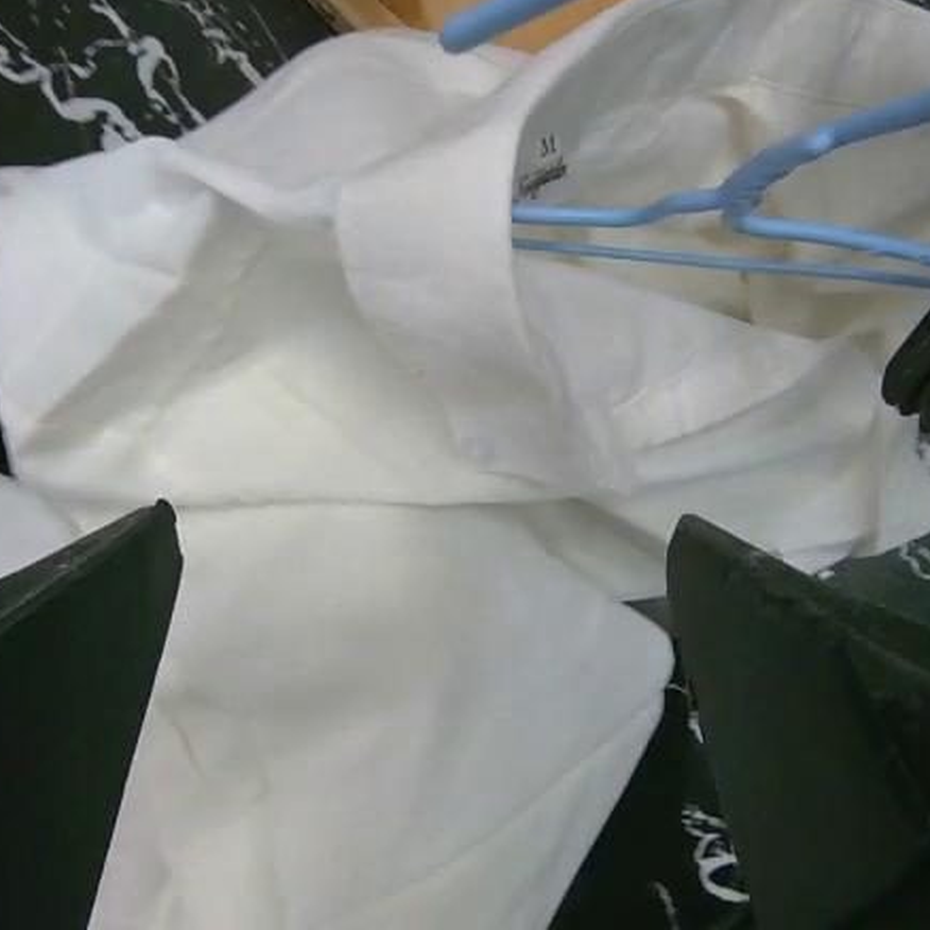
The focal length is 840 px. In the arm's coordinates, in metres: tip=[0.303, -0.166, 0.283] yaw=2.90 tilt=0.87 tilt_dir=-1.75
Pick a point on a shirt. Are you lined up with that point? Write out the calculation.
Shirt: at (402, 548)
Where the gripper would land if it went straight down: (449, 486)
Error right in the image ≈ -0.014 m
Error up in the image ≈ -0.020 m
Image right, in the arm's axes = (cos(yaw), sin(yaw)) = (cos(2.90), sin(2.90)) = (-0.971, 0.239)
Image up, in the arm's axes = (-sin(yaw), cos(yaw)) = (-0.239, -0.971)
Move = error right × image right + error up × image up = -0.014 × (-0.971, 0.239) + (-0.020) × (-0.239, -0.971) = (0.018, 0.016) m
New position = tip + move = (0.303, -0.166) + (0.018, 0.016) = (0.321, -0.150) m
Length of the move = √(0.018² + 0.016²) = 0.024 m
Lined up (within 0.02 m)? 0.024 ≥ 0.02, so no
